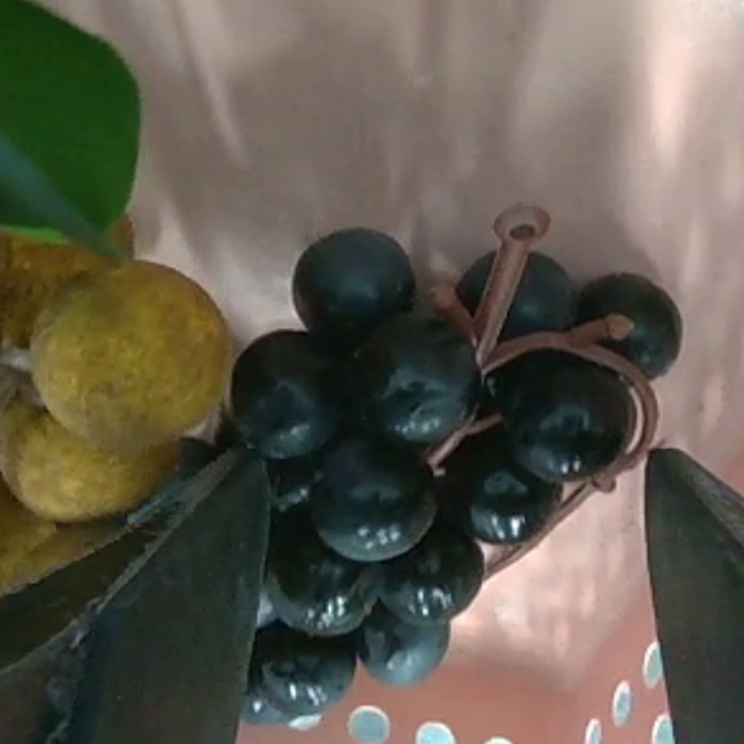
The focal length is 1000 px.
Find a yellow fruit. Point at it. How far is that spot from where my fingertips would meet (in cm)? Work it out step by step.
Where the fingertips would meet: at (450, 465), depth ≈ 14.9 cm
Yellow fruit: at (131, 345), depth ≈ 10.7 cm
Ahead = object depth - fingertip depth = 10.7 - 14.9 = -4.2 cm
Right of the fingertips ≈ -3.4 cm
Down from the fingertips ≈ -1.8 cm
Straight-line distance = √(ahead² + right² + down²) = √((-4.2)² + (-3.4)² + (-1.8)²) = 5.7 cm
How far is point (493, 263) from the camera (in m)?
0.150
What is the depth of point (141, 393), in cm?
10.8
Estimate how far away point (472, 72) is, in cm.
14.1
